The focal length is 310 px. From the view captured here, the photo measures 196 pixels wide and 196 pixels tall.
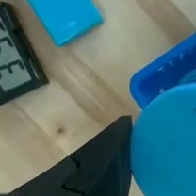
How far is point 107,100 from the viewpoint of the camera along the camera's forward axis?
0.230 metres

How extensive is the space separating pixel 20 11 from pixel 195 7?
0.405 feet

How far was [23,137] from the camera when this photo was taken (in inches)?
9.72

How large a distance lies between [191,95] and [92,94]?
5.72 inches

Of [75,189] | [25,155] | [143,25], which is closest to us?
[75,189]

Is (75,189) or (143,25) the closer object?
(75,189)

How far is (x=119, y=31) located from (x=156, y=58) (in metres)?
0.032

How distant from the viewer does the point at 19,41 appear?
0.222 m

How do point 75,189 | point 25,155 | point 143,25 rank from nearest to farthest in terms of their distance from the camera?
point 75,189 → point 143,25 → point 25,155

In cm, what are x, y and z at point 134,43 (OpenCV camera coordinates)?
(2.6, -3.9, 21.9)

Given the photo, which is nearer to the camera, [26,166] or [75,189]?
[75,189]

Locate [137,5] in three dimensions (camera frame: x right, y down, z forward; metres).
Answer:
(0.028, -0.066, 0.214)

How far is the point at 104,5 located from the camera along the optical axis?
218 millimetres

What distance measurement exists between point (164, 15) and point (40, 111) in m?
0.114

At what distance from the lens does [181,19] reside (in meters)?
0.209

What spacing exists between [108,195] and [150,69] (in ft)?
0.318

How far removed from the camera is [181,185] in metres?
0.094

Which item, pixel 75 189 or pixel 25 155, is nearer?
pixel 75 189

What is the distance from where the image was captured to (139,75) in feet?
0.533

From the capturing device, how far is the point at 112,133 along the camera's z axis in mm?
91

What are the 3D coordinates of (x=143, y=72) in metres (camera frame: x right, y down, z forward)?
(0.025, -0.013, 0.163)

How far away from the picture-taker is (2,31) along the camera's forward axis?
22.2 cm

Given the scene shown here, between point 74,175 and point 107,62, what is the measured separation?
16.2 centimetres
